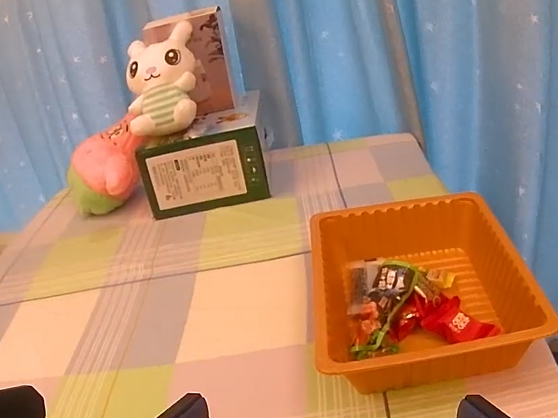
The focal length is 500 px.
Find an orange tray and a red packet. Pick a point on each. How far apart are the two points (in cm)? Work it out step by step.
Orange tray: pixel (455, 232), depth ≈ 61.4 cm
Red packet: pixel (443, 319), depth ≈ 48.3 cm
Difference in the image plane ≈ 10.9 cm
Depth difference = 61.4 − 48.3 = 13.1 cm
Distance = √(difference in the image plane² + depth difference²) = √(10.9² + 13.1²) = 17.0 cm
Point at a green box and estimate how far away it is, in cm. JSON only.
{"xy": [209, 165], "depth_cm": 75.9}
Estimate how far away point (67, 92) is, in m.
1.068
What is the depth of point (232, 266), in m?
0.659
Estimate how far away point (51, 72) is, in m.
1.047
